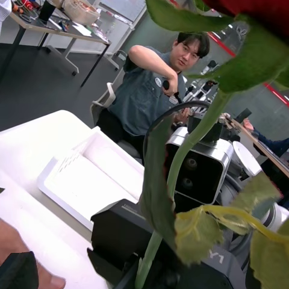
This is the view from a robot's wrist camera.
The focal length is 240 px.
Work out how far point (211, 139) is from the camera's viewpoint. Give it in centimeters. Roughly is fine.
15 cm.

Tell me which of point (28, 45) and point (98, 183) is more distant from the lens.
Point (28, 45).

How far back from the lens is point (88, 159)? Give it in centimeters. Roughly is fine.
82 cm.

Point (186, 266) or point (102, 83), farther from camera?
Point (102, 83).

